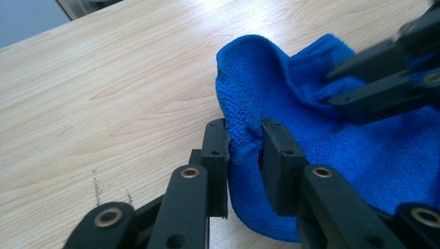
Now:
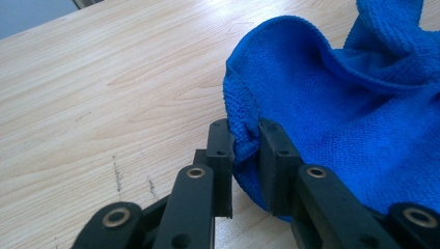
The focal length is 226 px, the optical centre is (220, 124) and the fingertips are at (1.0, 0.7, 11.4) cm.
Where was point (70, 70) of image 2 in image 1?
[53, 84]
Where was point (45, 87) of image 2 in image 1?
[27, 102]
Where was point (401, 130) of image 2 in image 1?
[366, 141]
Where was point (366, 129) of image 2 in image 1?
[333, 141]
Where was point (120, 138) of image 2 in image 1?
[101, 152]
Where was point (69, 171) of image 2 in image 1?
[49, 187]
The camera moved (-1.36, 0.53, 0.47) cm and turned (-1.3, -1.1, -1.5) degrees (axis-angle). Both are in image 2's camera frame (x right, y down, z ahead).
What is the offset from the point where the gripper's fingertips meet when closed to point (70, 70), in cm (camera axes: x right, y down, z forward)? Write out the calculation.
Same point in image 1: (53, 84)
Lens distortion: small
With the camera's turn undone = (53, 84) rotated by (1.3, 1.1, 1.5) degrees = (60, 75)
Parallax in x = 60 - 70 = -10 px
Pixels from centre = 60 - 220 = -160 px
Depth = (focal length * move right - pixels from centre * move ahead) / parallax = (226 * (-1.36) - (-160) * 0.47) / (-10) = (-307.36 - (-75.2)) / (-10) = -232.16 / (-10) = 23.2 cm
Right of the camera ~ -15.6 cm
Down from the camera ~ -5.7 cm
From the fingertips = (right, down, depth) - fingertips = (-15.6, -5.7, 23.2) - (1.0, 0.7, 11.4) = (-16.6, -6.4, 11.8) cm
Between the fingers? no
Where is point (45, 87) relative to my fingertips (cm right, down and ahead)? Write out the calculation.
Same point in image 1: (27, 102)
Lens distortion: small
With the camera's turn undone = (27, 102) rotated by (1.3, 1.1, 1.5) degrees = (35, 92)
Parallax in x = 35 - 45 = -10 px
Pixels from centre = 35 - 220 = -185 px
Depth = (focal length * move right - pixels from centre * move ahead) / parallax = (226 * (-1.36) - (-185) * 0.47) / (-10) = (-307.36 - (-86.95)) / (-10) = -220.41 / (-10) = 22.0 cm
Right of the camera ~ -17.3 cm
Down from the camera ~ -3.6 cm
From the fingertips = (right, down, depth) - fingertips = (-17.3, -3.6, 22.0) - (1.0, 0.7, 11.4) = (-18.3, -4.3, 10.6) cm
Between the fingers? no
